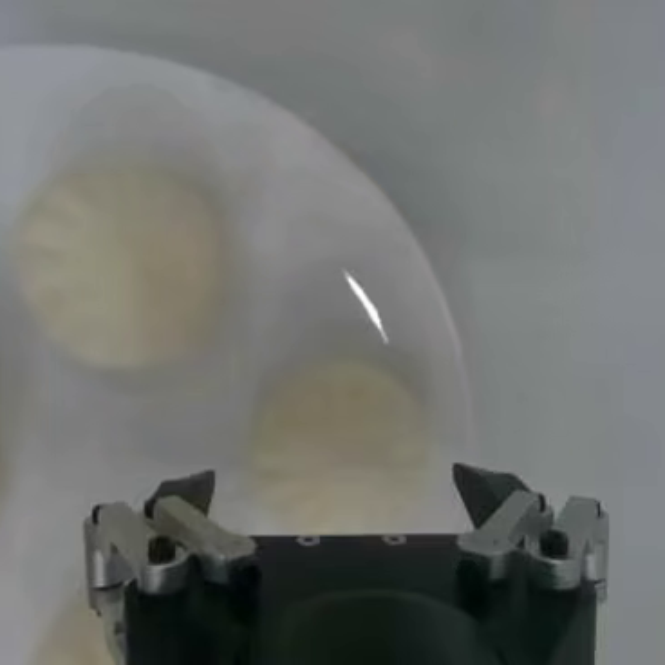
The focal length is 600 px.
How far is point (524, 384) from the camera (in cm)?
30.9
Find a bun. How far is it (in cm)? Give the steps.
Pixel: (123, 268)
Edges: (121, 159), (121, 369)
Size in pixels = 369 − 159 = 210 px
Physical size ≈ 8.4 cm
Distance from the camera = focal length × physical size / size in pixels = 600 × 8.4 / 210 = 24.0 cm
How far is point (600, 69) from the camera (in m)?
0.334
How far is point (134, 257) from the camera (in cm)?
24.3
